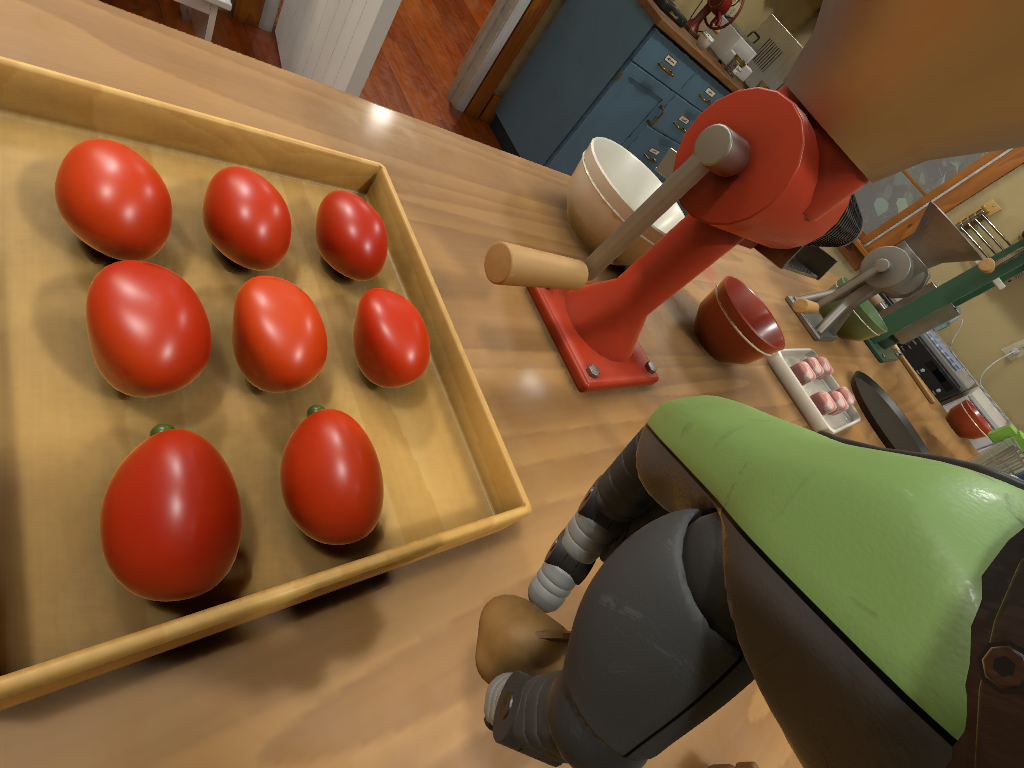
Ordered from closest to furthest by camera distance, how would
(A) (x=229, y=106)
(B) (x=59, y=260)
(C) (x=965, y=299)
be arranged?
(B) (x=59, y=260) < (A) (x=229, y=106) < (C) (x=965, y=299)

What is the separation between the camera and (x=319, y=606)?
7.91 inches

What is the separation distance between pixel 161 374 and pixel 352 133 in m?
0.282

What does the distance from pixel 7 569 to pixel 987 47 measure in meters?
0.413

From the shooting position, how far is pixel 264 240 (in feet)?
0.772

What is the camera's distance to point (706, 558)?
80mm

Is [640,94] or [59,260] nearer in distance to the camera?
[59,260]

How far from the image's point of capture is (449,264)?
37.2 cm

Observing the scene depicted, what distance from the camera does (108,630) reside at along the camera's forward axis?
0.157 meters

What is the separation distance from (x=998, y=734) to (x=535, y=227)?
0.483 meters

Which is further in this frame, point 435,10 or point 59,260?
point 435,10

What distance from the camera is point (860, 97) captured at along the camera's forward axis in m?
0.259

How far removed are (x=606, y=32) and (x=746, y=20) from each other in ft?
4.197

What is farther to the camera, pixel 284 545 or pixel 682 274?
pixel 682 274

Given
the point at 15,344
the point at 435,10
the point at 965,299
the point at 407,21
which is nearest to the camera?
the point at 15,344

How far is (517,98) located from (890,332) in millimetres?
2077

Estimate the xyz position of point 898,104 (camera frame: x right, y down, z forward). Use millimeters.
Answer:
(194, -140, 251)

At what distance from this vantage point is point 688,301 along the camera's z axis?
0.632 metres

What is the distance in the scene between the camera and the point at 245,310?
0.205 m

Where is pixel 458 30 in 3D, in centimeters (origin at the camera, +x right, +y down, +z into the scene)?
(-34.3, -226.5, 319.6)

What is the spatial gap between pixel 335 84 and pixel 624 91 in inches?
53.26

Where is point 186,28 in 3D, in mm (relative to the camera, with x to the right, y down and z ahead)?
(-1078, -1177, 1652)

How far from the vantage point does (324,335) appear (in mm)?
225
